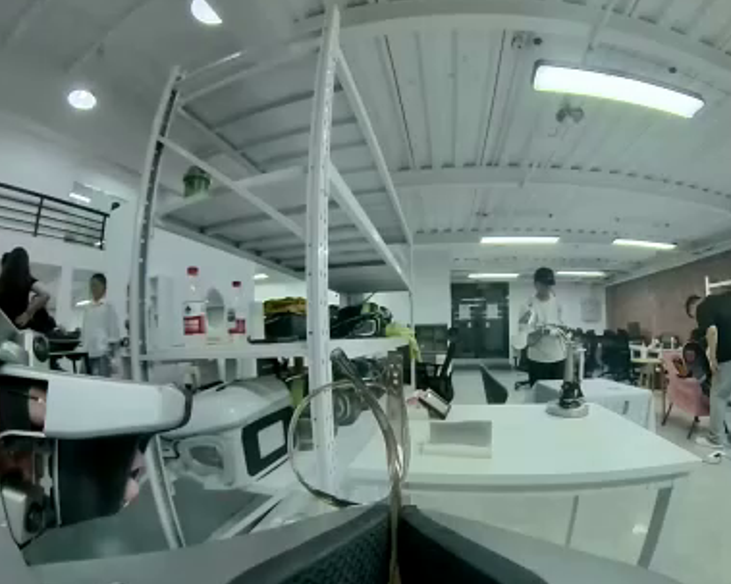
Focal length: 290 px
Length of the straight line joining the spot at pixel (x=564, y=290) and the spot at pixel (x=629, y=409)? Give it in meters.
The spot at pixel (x=564, y=290) and the spot at pixel (x=629, y=409) sit about 3.484 meters from each other.
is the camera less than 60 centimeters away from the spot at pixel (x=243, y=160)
nope
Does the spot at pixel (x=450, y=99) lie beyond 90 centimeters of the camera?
yep
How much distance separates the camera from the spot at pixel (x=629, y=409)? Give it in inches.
From where the picture was taken, the spot at pixel (x=629, y=409) is about 49.6 inches away.
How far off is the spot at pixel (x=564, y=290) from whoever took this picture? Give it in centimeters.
The depth of the spot at pixel (x=564, y=290) is 422.5 centimeters.
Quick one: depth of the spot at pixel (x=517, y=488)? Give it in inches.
In this image, the depth of the spot at pixel (x=517, y=488) is roughly 16.4 inches.
